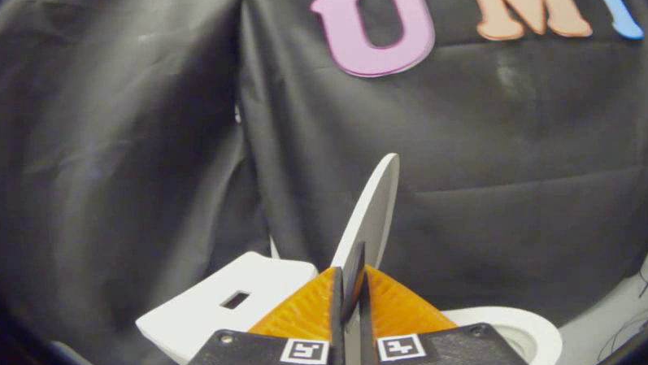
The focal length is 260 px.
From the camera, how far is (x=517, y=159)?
17.67 inches

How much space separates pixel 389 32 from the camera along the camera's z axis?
1.633 ft

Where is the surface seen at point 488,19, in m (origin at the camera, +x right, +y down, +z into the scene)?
(0.362, -0.410, 0.385)

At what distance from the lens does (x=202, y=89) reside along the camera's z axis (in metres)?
0.520

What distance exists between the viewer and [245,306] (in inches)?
15.32

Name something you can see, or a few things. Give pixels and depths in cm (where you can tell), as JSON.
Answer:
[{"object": "toilet lid", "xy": [371, 211]}, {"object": "seat", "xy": [528, 341]}, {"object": "tank", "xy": [223, 308], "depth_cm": 37.3}]

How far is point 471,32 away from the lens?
0.415 meters

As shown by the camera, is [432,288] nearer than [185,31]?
No

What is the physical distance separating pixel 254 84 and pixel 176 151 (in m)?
0.288

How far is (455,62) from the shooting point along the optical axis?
454mm

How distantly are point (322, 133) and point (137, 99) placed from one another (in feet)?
1.415

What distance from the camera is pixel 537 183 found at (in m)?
0.437

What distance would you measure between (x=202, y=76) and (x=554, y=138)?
2.690 feet

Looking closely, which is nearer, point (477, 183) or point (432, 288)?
point (477, 183)

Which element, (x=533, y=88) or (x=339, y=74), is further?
(x=339, y=74)

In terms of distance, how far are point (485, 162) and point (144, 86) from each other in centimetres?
73.4

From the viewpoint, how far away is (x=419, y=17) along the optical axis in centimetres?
45.4

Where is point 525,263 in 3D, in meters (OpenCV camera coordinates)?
(0.492, 0.261, 0.483)
